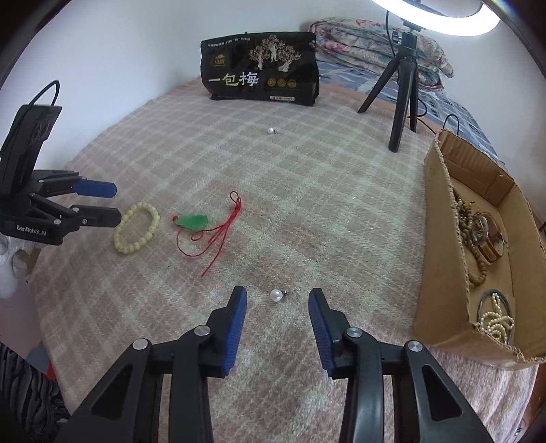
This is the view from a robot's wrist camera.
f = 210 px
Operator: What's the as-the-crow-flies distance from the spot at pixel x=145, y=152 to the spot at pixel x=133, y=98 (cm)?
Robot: 32.9 cm
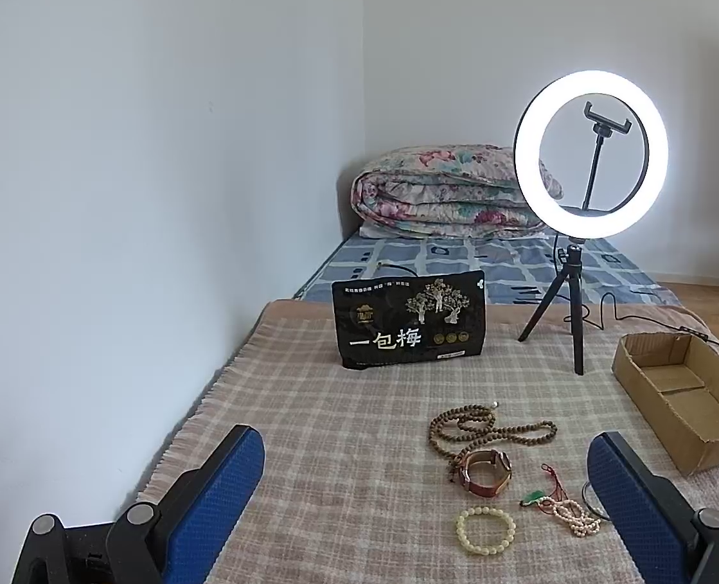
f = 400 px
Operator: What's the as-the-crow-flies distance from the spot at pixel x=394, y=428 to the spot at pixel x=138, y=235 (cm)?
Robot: 41.6 cm
